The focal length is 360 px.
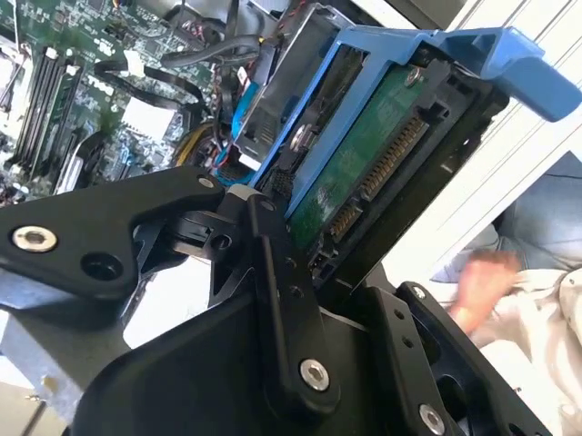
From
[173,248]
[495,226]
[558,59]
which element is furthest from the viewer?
[495,226]

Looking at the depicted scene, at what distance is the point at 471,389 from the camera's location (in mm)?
90

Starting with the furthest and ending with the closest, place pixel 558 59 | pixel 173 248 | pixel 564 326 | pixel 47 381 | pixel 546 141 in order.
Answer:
pixel 564 326, pixel 546 141, pixel 558 59, pixel 173 248, pixel 47 381

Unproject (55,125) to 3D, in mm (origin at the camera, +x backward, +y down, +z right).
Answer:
(-374, -96, -247)

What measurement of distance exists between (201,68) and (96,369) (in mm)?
358

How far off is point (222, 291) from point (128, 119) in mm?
341

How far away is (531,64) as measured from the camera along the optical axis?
7.3 centimetres

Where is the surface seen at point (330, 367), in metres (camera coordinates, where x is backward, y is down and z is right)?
(-0.068, 0.028, 0.008)

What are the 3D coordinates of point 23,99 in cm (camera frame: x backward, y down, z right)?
(-37.2, -12.4, -27.9)

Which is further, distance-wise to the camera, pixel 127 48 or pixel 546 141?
pixel 546 141

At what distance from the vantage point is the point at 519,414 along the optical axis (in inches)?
3.33

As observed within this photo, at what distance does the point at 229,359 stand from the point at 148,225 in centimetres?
4.4

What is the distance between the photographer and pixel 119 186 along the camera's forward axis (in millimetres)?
88

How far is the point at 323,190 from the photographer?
0.115m

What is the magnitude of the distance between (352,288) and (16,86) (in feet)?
1.409

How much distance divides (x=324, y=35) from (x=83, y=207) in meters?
0.209

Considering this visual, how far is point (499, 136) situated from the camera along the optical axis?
1.426 ft

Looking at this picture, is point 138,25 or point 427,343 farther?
point 138,25

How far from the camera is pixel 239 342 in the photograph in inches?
2.82

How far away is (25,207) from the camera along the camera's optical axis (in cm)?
6.8

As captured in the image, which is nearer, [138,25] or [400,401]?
[400,401]

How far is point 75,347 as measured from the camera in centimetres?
6.2

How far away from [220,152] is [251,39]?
0.152 metres
